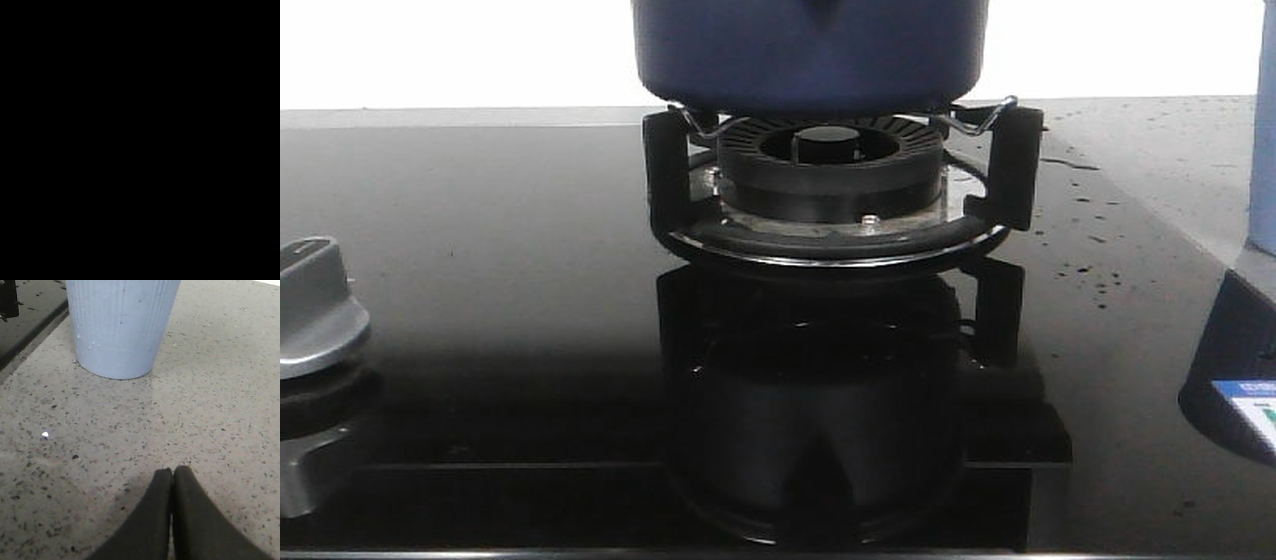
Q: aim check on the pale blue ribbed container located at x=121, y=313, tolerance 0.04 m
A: No
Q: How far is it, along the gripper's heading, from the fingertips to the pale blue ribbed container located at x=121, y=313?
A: Approx. 0.092 m
